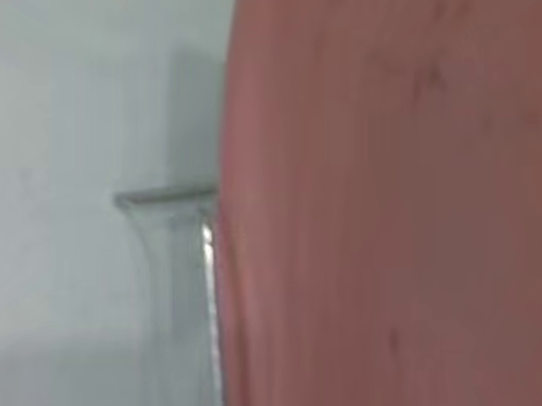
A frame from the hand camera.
Query: Quick one: depth of the rack @ (182, 334)?
Result: 32.6 cm
Query: distance camera the surface at (202, 294)
Result: 32.9 cm
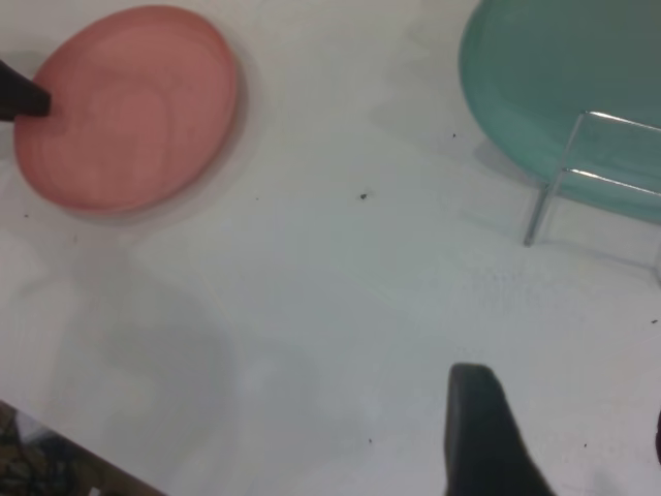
Query: Quick one: depth of the surface at (502, 293)?
Result: 40.3 cm
Query: distance camera the surface at (543, 209)
Result: 41.7 cm
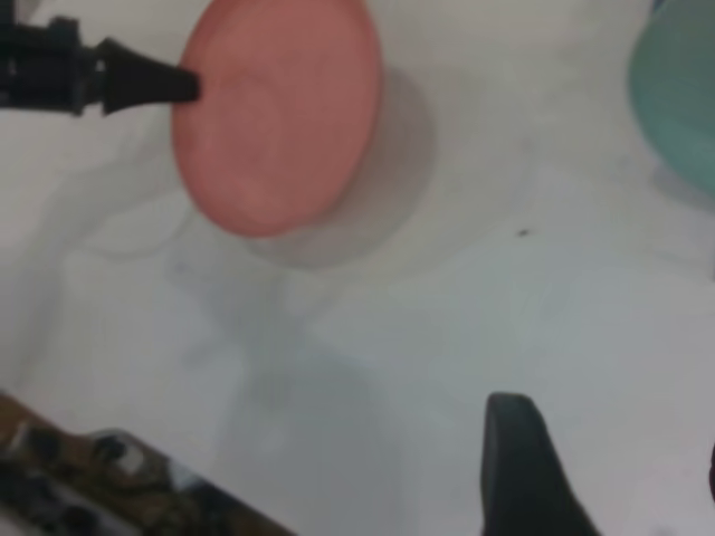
Query: Quick one: depth of the plate @ (273, 111)?
Result: 48.7 cm
Query: distance camera the surface at (451, 411)
Result: 42.2 cm
